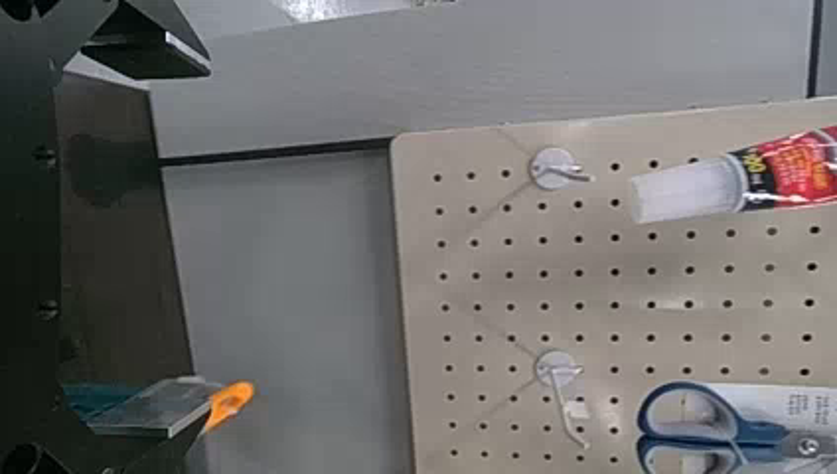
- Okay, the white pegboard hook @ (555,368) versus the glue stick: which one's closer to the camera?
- the glue stick
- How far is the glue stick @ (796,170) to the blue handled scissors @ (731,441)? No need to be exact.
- approximately 17 centimetres
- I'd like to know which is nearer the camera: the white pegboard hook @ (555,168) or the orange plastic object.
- the orange plastic object
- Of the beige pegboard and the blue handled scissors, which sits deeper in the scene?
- the beige pegboard
